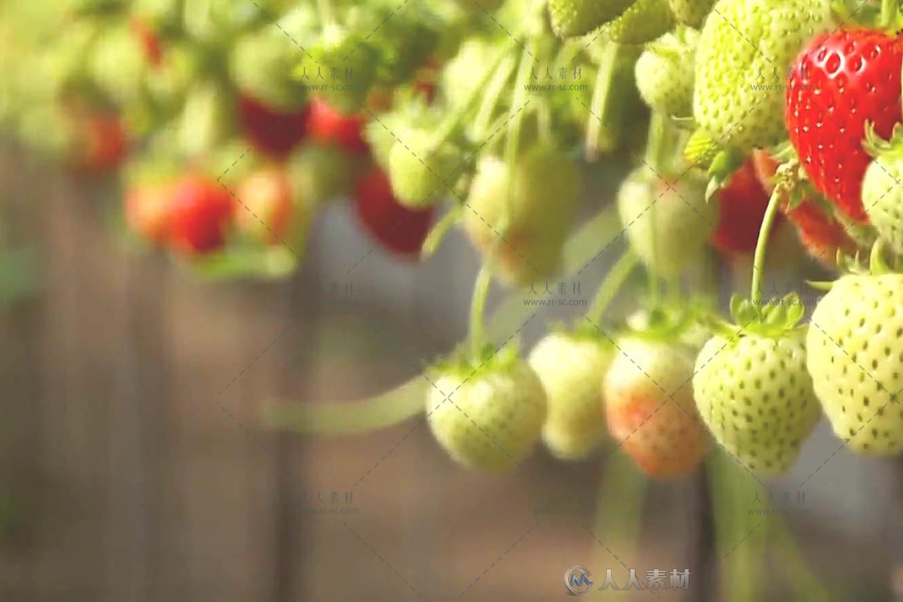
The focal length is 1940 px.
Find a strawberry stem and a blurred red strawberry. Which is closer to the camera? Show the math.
Strawberry stem: pixel (764, 244), depth ≈ 37.8 cm
Blurred red strawberry: pixel (391, 216), depth ≈ 69.1 cm
Comparison: 37.8 < 69.1
Answer: strawberry stem
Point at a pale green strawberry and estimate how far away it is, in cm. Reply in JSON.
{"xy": [888, 361], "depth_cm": 34.7}
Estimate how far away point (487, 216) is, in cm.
49.6
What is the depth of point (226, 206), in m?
0.945
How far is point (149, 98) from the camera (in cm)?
86.2
